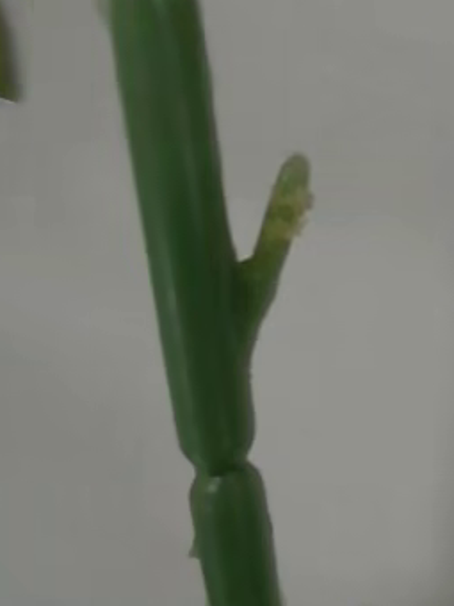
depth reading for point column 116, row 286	25 cm
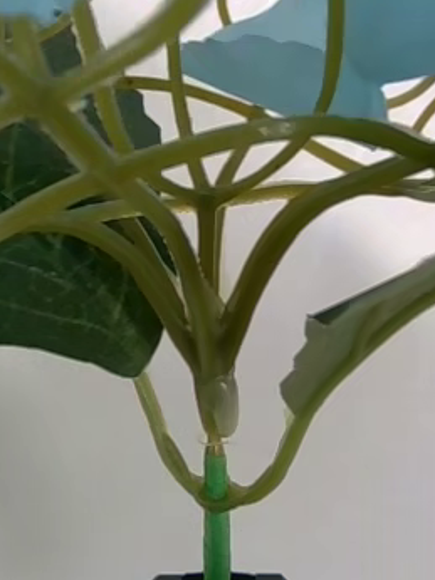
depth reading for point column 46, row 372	20 cm
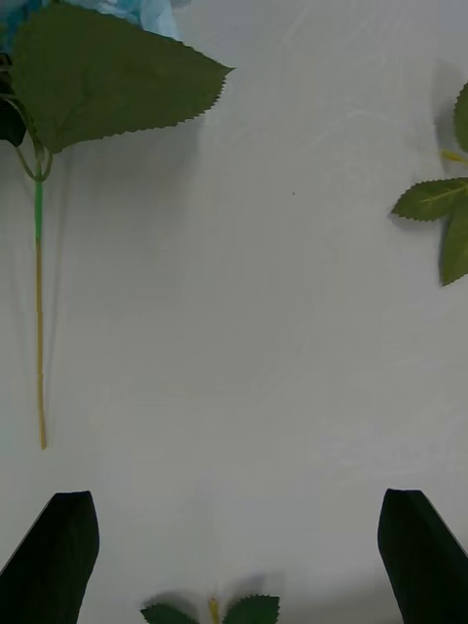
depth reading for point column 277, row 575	25 cm
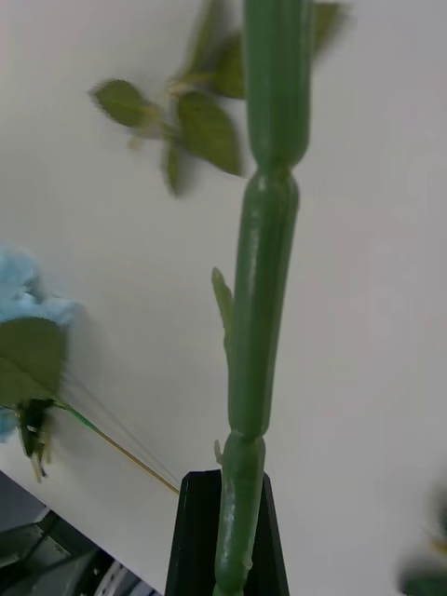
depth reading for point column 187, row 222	26 cm
